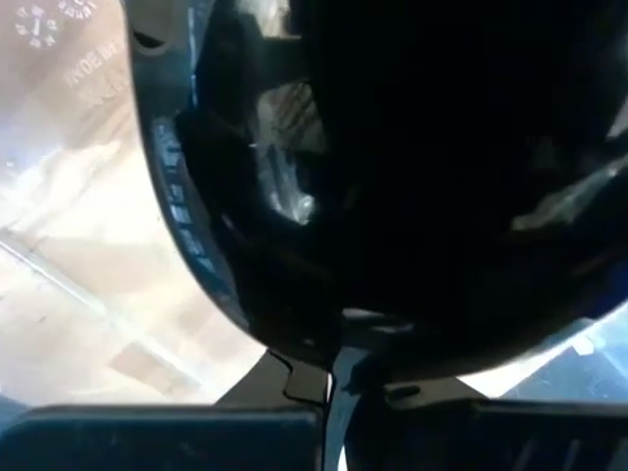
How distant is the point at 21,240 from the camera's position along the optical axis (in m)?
0.104

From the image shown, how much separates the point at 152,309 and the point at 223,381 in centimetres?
4.6

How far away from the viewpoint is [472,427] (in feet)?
0.123

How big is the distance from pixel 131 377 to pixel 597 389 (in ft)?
0.847

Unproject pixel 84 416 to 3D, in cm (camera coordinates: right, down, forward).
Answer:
(-1.9, 1.5, 3.4)

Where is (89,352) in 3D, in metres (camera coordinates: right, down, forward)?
(-0.072, 0.038, 0.130)

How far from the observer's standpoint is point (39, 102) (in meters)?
0.091

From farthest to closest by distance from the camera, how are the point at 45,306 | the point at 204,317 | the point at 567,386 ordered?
the point at 567,386 → the point at 204,317 → the point at 45,306

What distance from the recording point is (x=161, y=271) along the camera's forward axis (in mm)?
123

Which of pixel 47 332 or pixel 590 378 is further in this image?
pixel 590 378

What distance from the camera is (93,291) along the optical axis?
119 millimetres

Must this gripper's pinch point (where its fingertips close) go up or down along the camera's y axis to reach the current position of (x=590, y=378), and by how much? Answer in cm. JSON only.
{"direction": "down", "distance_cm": 6.2}

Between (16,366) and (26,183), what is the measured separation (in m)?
0.064

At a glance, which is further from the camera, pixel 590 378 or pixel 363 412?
pixel 590 378

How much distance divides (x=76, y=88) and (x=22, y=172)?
25mm

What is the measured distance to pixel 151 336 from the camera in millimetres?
135

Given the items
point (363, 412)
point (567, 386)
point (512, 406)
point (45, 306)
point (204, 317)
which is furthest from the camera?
point (567, 386)

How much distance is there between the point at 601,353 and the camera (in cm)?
24.4

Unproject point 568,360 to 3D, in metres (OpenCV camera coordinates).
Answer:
(0.138, 0.068, 0.240)

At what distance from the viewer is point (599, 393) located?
0.259m

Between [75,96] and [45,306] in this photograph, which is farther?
[45,306]

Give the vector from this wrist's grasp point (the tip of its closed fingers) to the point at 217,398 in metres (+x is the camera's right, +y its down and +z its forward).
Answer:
(-0.040, 0.043, 0.052)

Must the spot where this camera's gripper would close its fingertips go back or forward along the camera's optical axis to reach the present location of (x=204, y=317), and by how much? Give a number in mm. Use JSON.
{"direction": "forward", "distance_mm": 29}

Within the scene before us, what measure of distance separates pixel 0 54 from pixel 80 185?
0.032m

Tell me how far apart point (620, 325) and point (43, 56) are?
278 mm

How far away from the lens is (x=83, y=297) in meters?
0.119

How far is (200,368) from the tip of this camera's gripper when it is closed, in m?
0.066
